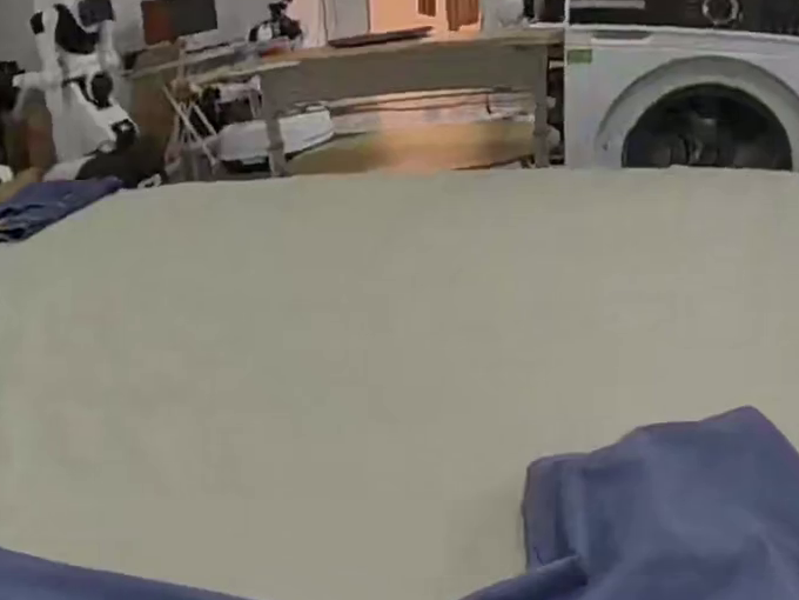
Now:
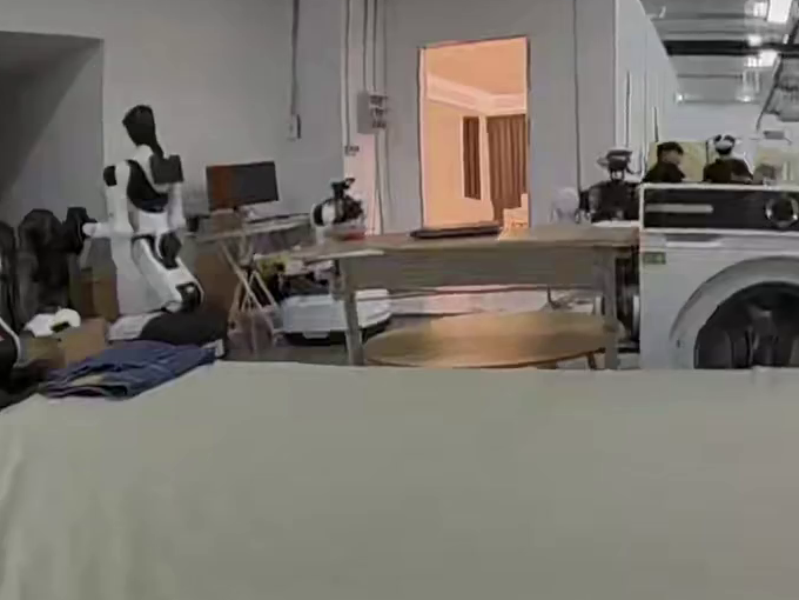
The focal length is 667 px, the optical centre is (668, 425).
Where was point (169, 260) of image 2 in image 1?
[102, 100]
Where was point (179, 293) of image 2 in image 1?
[112, 133]
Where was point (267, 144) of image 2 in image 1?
out of view
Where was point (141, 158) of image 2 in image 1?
[69, 1]
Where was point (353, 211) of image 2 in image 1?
[289, 30]
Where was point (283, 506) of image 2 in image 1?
[144, 322]
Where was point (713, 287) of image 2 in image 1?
[643, 87]
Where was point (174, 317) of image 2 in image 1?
[108, 157]
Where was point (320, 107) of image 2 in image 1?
out of view
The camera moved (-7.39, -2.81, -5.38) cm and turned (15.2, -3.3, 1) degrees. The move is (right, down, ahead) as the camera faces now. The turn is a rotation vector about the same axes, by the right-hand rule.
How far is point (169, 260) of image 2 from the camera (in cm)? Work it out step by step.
In image 1: (102, 100)
Lens distortion: too large to triangulate
Depth ≈ 303.5 cm
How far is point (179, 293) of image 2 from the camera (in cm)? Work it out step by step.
In image 1: (112, 133)
Lens distortion: too large to triangulate
Depth ≈ 305.6 cm
